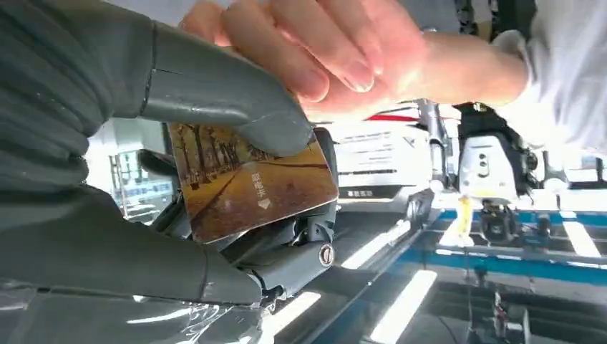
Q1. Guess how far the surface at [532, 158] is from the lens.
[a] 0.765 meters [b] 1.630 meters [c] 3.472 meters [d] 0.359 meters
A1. b

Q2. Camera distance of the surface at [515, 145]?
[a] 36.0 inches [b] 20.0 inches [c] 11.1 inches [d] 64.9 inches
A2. d

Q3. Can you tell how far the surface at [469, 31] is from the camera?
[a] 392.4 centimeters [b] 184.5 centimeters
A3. b

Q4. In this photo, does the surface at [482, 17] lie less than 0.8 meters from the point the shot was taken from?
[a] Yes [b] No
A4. b

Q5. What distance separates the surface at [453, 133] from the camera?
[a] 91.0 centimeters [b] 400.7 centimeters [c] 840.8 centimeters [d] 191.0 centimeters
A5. d

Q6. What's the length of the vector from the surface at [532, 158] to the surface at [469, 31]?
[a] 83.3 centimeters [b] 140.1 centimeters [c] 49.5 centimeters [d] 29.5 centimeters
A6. a

